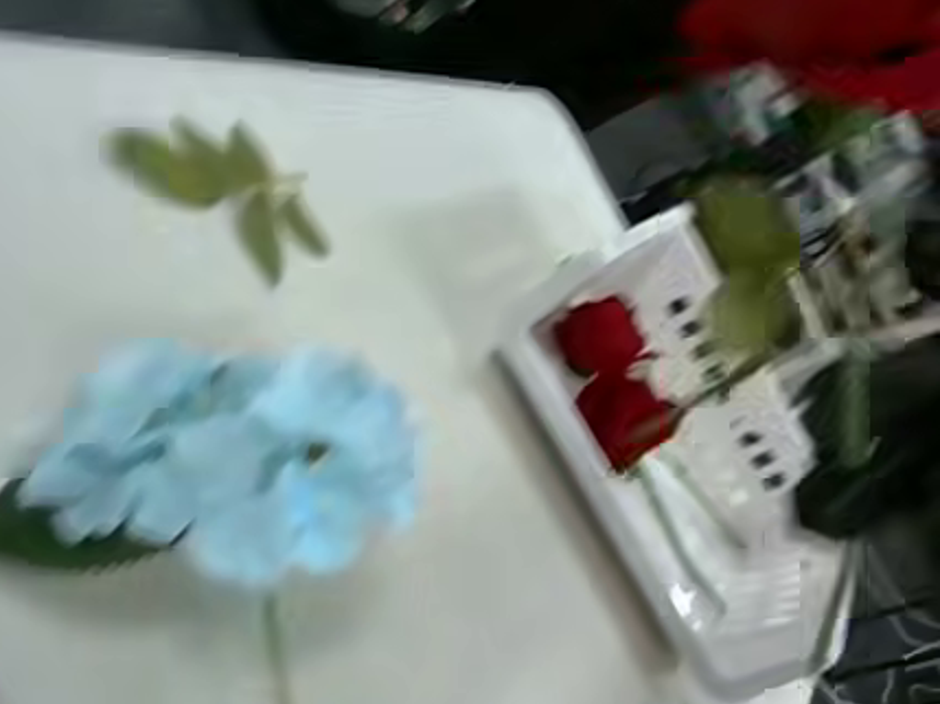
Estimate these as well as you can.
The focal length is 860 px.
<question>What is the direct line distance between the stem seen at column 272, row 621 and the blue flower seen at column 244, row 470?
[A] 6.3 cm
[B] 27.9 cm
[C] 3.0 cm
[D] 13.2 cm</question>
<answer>[D] 13.2 cm</answer>
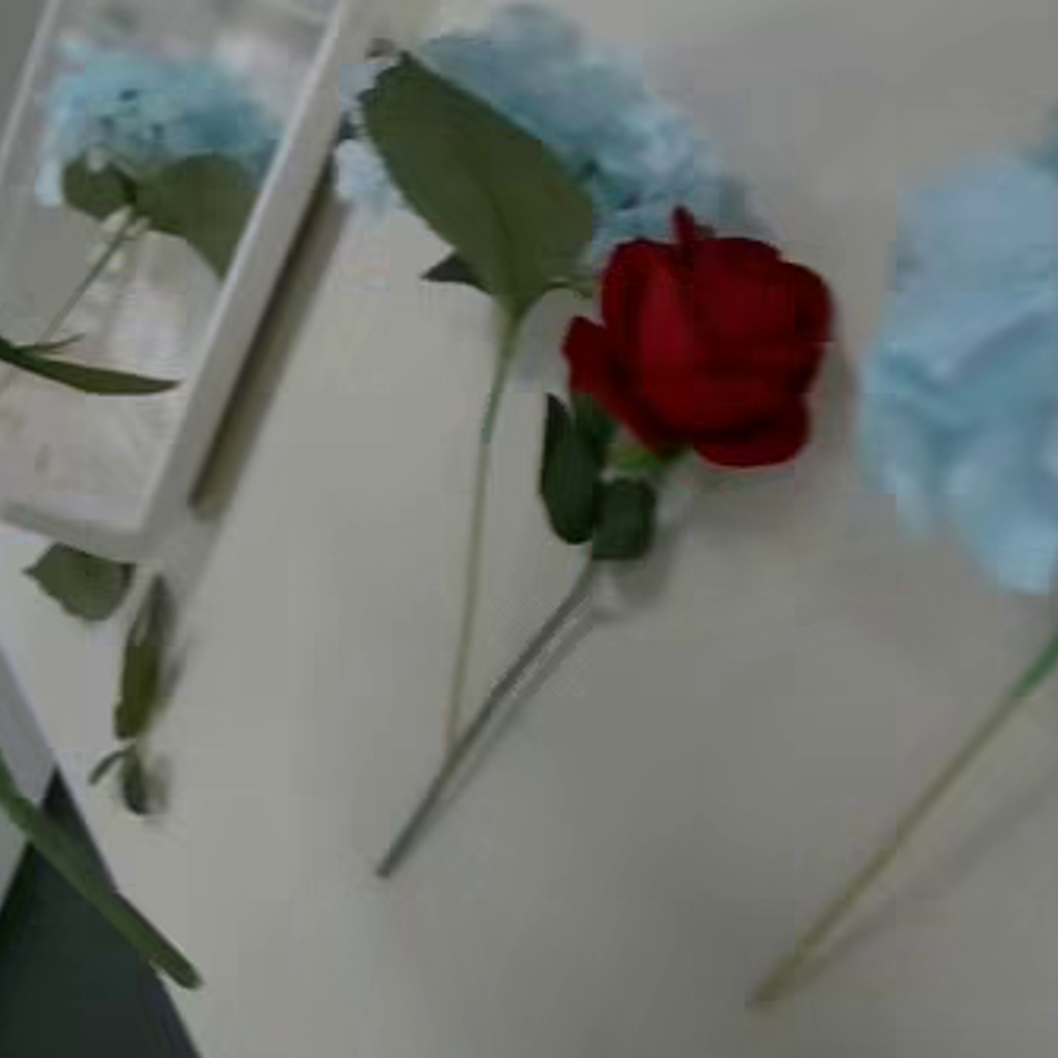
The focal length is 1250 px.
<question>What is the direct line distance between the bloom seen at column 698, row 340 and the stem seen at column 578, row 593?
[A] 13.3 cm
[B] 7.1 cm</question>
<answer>[A] 13.3 cm</answer>
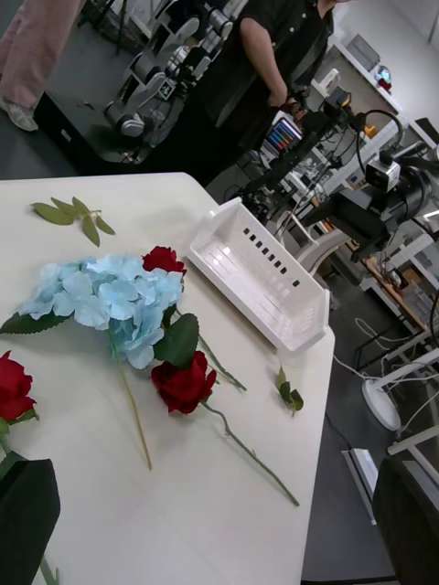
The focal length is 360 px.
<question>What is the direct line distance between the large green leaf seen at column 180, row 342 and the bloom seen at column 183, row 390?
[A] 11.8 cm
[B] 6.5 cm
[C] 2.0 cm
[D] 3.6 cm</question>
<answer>[B] 6.5 cm</answer>
